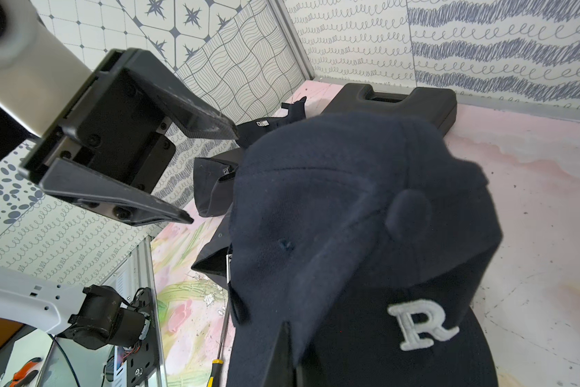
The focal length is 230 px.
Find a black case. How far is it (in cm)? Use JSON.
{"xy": [429, 104], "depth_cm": 36.5}
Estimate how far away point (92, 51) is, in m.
0.510
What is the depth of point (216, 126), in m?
0.158
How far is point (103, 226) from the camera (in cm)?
66.6
